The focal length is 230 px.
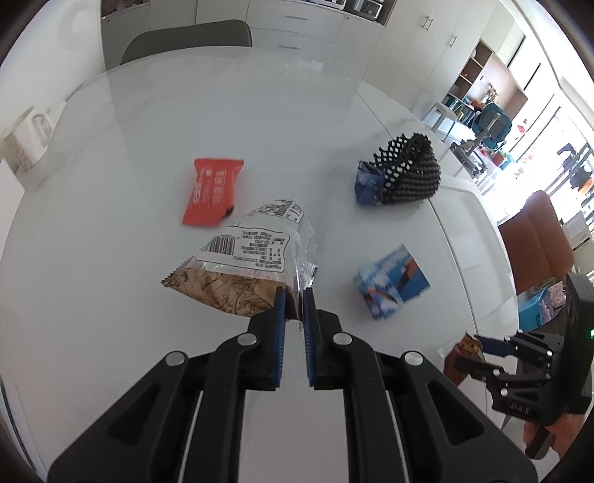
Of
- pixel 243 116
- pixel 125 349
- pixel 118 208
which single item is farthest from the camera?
pixel 243 116

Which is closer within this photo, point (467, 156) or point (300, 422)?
point (300, 422)

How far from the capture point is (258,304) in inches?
4.44

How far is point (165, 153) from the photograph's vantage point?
0.25m

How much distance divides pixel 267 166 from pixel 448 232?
28.1 cm

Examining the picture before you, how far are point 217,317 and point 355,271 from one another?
13.9cm

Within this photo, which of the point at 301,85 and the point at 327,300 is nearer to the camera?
the point at 327,300

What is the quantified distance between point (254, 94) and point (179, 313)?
14.97 inches

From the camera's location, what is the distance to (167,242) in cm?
19.5

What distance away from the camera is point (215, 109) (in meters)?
0.31

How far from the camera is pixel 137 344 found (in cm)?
14.6

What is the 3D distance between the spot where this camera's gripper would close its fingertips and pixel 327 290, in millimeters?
86

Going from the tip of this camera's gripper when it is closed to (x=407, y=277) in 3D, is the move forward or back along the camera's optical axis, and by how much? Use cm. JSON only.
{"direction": "forward", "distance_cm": 6.0}

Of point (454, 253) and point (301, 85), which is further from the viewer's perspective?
point (301, 85)

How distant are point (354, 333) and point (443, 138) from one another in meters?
3.10

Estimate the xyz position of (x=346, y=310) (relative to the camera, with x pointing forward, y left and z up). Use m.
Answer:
(0.204, -0.051, -0.063)

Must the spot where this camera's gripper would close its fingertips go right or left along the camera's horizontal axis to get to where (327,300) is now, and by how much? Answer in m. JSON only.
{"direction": "right", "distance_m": 0.032}

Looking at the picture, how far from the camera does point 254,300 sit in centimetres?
11.2

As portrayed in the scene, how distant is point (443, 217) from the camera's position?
305 mm

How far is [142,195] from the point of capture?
0.21 meters

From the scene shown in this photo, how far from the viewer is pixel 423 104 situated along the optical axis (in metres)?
1.99

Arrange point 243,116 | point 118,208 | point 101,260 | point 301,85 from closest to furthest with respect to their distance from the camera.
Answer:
point 101,260
point 118,208
point 243,116
point 301,85

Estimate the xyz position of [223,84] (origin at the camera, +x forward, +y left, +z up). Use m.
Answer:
(0.357, 0.136, 0.311)

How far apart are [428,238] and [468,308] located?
0.12 metres

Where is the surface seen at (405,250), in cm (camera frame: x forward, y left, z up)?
(19.6, -10.6, -0.7)

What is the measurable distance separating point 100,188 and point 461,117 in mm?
3512

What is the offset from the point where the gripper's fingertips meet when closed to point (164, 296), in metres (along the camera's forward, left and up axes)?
(0.042, 0.111, -0.012)
